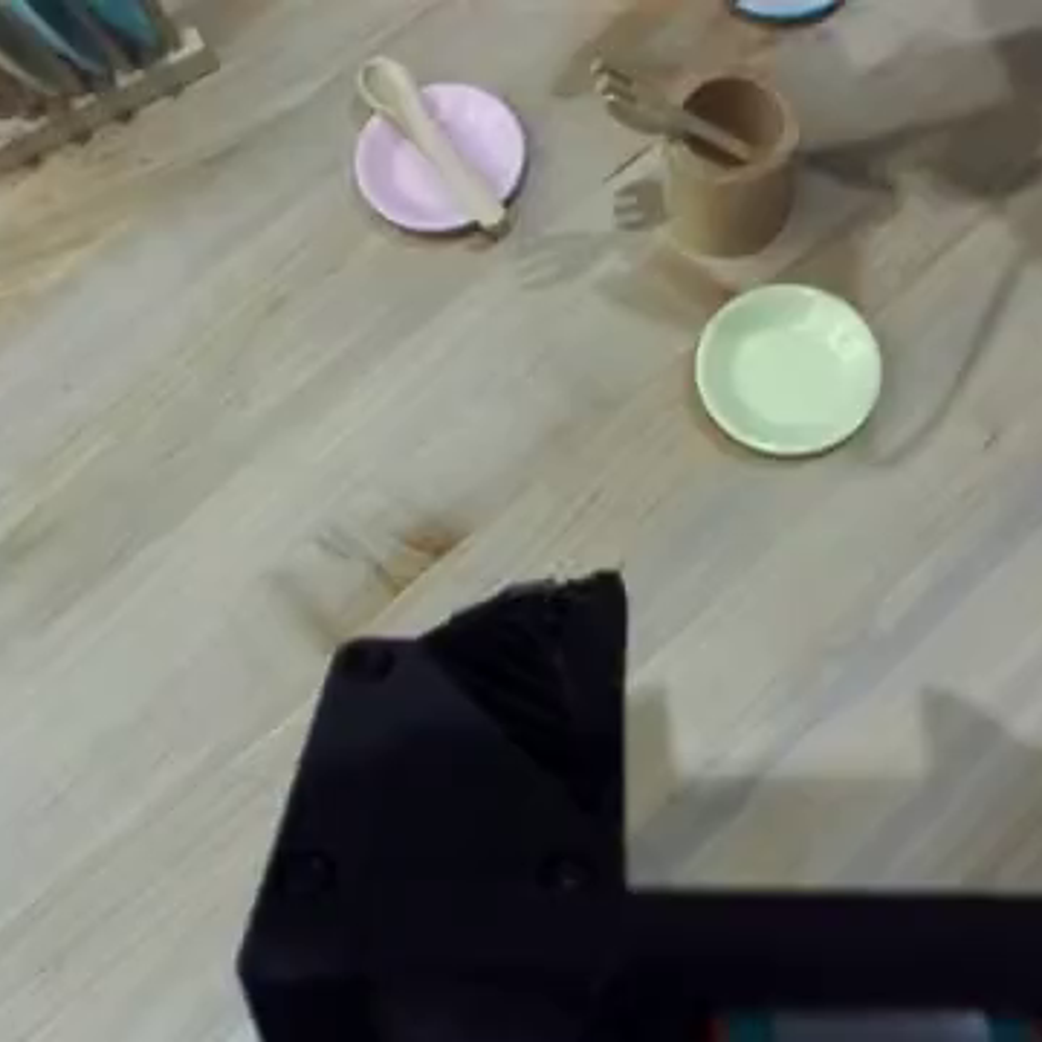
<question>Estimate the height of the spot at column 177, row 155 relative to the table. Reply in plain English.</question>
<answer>Its height is 0 mm.</answer>
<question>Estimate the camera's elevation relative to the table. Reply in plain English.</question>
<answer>The camera is at 426 mm.</answer>
